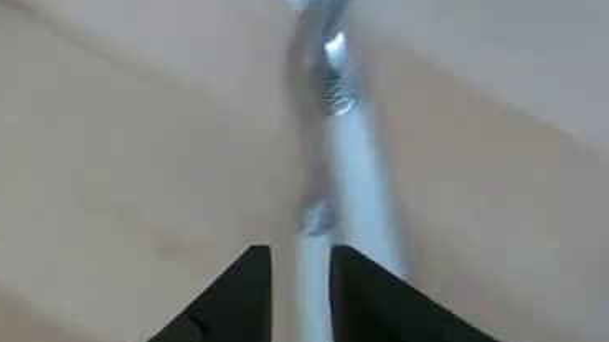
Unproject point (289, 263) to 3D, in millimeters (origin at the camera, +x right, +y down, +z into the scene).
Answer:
(-5, 29, 171)

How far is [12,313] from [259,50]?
12.7 centimetres

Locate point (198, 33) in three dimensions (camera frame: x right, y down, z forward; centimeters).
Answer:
(-3.3, -4.2, 16.4)

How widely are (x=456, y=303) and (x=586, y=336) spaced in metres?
0.04

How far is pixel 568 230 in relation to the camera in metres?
0.16

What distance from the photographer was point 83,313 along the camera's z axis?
17.9cm

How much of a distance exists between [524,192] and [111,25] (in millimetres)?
136

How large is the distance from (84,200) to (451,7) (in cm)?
12.9

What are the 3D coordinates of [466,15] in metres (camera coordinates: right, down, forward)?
(0.046, -0.044, 0.159)

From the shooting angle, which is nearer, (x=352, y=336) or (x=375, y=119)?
(x=352, y=336)

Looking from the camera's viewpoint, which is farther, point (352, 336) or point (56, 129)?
point (56, 129)

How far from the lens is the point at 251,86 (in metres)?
0.17

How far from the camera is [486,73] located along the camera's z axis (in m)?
0.16

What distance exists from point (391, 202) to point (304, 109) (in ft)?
0.13

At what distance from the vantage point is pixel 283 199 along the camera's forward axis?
169 mm

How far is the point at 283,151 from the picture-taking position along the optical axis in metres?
0.17

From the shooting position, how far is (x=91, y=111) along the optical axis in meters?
0.17

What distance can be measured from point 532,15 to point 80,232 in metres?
0.15

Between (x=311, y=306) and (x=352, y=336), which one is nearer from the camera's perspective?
(x=352, y=336)

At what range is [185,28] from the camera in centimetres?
16.4

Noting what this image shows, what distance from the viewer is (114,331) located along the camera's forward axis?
179 millimetres
